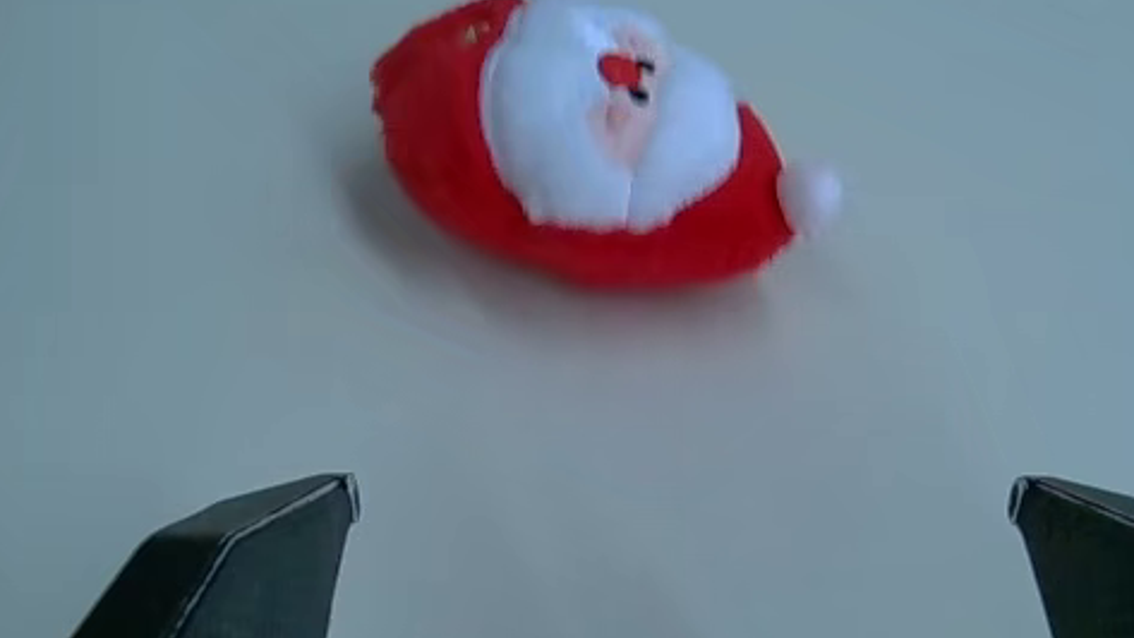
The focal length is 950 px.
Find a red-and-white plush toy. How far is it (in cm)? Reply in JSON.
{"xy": [576, 145], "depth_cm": 17.2}
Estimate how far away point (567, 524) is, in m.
0.163
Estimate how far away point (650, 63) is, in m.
0.183
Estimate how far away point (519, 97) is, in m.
0.173
